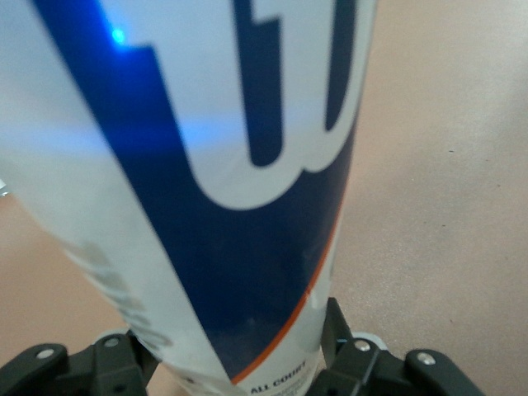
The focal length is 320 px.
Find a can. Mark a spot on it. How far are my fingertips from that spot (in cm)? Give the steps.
Where the fingertips would meet: pixel (246, 322), depth ≈ 16.4 cm
Can: pixel (223, 181), depth ≈ 5.2 cm
Ahead = object depth - fingertip depth = 5.2 - 16.4 = -11.2 cm
Right of the fingertips ≈ 0.3 cm
Down from the fingertips ≈ -6.5 cm
Distance = √(ahead² + right² + down²) = √((-11.2)² + 0.3² + (-6.5)²) = 13.0 cm
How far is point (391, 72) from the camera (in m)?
0.39
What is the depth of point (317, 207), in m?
0.07
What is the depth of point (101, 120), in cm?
4.4
